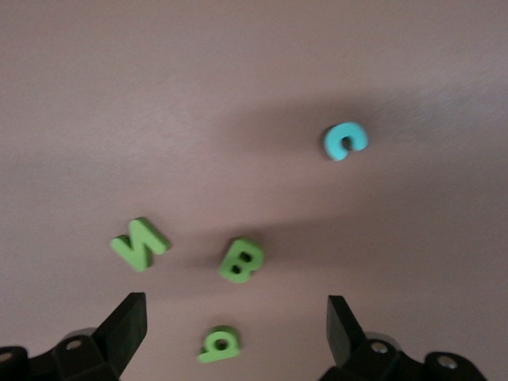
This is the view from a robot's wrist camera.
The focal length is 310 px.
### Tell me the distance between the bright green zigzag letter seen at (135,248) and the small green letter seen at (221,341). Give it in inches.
3.9 in

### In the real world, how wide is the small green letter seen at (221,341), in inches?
1.1 in

